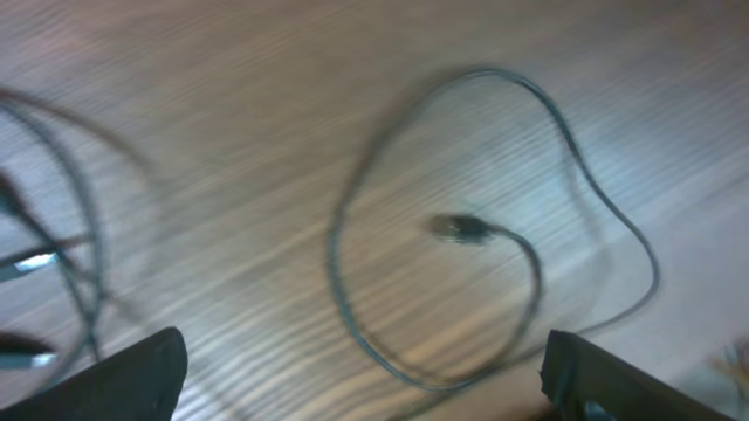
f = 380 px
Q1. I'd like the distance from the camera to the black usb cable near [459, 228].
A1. about 226 mm

